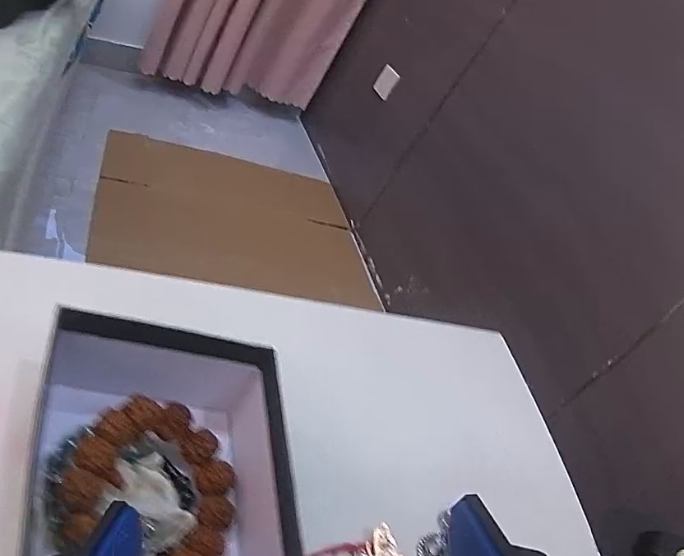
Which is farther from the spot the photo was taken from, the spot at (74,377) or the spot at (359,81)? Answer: spot at (359,81)
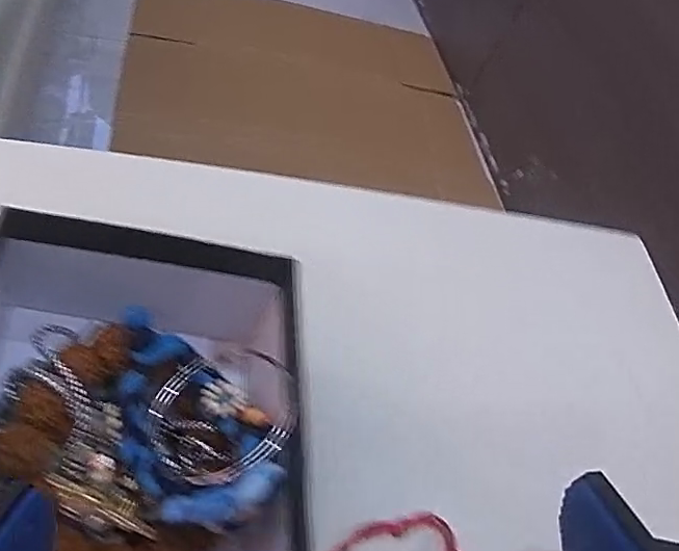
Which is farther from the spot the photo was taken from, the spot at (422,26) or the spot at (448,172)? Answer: spot at (422,26)
